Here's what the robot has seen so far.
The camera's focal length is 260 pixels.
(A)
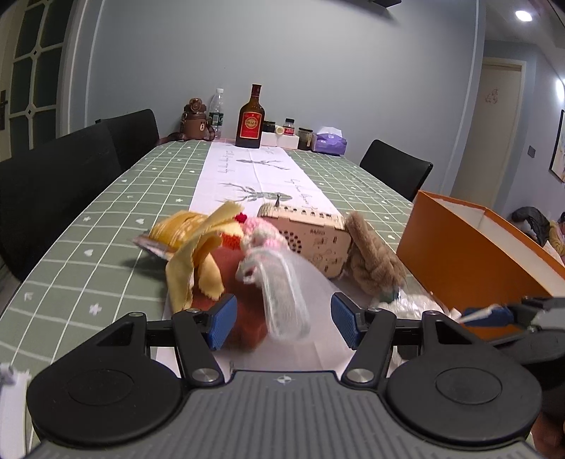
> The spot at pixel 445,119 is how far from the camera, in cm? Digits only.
122.7
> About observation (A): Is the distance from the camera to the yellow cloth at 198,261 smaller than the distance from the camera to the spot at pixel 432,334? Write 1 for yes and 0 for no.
0
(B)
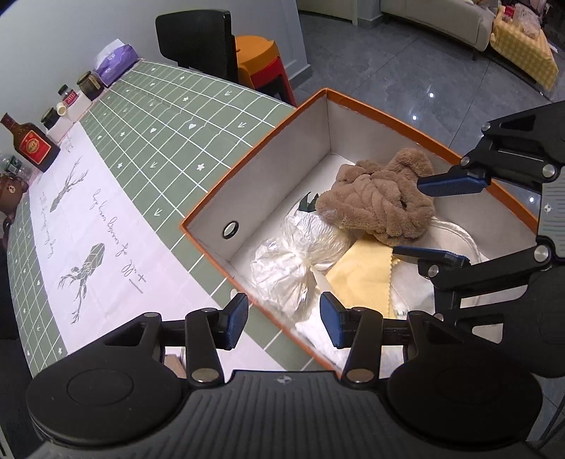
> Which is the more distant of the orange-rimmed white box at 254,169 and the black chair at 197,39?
black chair
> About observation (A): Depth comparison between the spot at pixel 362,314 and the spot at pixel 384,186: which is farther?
spot at pixel 384,186
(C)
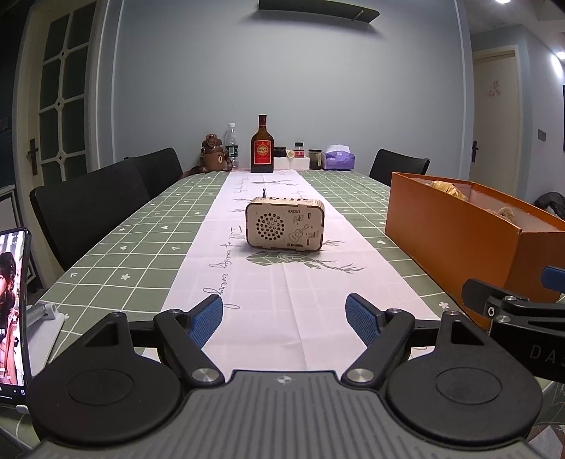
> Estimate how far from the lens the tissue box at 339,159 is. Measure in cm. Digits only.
119.7
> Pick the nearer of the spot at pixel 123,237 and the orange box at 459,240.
orange box at 459,240
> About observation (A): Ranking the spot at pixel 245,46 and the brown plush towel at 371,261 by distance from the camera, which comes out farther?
spot at pixel 245,46
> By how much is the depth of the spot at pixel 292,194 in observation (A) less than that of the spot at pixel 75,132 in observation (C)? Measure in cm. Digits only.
55.1
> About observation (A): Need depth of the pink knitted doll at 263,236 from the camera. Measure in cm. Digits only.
22.4
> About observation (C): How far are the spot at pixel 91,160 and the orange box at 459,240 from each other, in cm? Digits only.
156.2
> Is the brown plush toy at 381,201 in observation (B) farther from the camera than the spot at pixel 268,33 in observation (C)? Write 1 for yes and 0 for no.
0
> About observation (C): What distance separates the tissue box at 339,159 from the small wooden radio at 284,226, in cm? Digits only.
92.5
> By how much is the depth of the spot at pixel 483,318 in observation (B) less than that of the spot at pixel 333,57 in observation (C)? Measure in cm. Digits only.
100.5
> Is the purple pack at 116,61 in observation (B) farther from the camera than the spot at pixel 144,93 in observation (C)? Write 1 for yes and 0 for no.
0
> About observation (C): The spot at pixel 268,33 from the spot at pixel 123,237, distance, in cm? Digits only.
117.1
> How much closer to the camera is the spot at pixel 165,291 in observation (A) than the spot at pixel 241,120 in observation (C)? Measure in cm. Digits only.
91.1
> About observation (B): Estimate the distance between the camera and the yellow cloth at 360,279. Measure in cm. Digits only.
22.1
